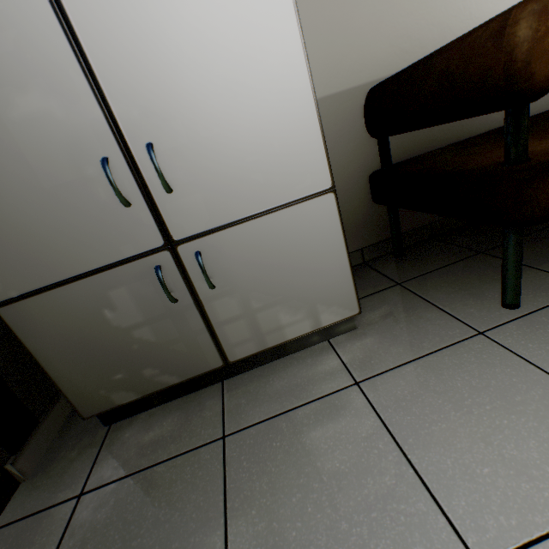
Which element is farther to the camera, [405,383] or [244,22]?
[405,383]

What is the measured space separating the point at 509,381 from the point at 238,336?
2.93ft

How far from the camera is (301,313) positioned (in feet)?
3.64

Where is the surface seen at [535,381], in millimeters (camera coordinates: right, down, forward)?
(761, 311, 799)

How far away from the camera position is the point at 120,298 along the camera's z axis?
95 centimetres

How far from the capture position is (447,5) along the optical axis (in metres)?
1.44

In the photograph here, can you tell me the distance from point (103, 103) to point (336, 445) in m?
1.18

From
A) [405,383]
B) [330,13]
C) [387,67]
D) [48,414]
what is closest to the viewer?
[405,383]

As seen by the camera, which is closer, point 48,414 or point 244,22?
point 244,22

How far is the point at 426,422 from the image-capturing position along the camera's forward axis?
0.79 meters

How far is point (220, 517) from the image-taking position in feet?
2.39

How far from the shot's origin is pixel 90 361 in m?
1.01

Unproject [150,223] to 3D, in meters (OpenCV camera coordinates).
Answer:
(-0.40, -0.17, 0.89)

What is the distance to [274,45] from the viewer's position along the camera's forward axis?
0.80 metres

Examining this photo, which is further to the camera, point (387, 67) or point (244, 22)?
point (387, 67)

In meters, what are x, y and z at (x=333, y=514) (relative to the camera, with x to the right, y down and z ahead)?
(0.14, 0.58, 0.66)

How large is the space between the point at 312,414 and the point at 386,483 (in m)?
0.29

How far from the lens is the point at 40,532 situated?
2.75 ft

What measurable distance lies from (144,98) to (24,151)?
1.20 ft

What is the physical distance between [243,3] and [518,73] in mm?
753

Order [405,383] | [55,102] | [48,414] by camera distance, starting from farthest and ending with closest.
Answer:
1. [48,414]
2. [405,383]
3. [55,102]

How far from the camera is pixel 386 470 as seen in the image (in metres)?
0.71

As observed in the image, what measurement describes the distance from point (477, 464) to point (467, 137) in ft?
5.93
